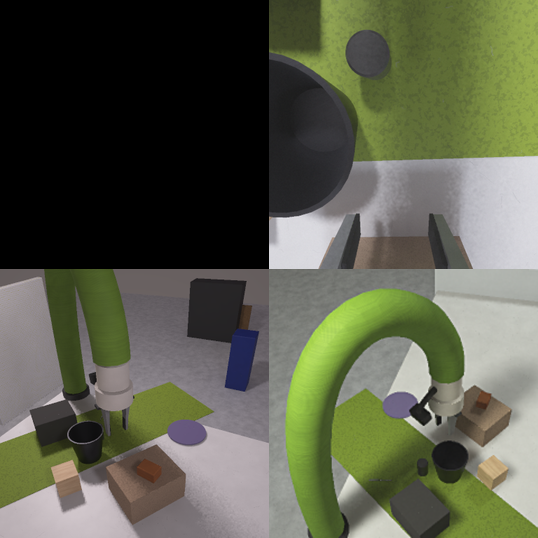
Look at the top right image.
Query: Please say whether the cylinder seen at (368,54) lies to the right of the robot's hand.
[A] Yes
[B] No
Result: [B] No
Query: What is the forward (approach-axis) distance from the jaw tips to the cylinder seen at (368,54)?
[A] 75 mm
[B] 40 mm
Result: [B] 40 mm
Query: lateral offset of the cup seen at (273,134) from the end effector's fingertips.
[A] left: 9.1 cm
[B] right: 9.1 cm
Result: [A] left: 9.1 cm
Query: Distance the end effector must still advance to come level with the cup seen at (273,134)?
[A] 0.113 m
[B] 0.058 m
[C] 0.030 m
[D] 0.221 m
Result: [B] 0.058 m
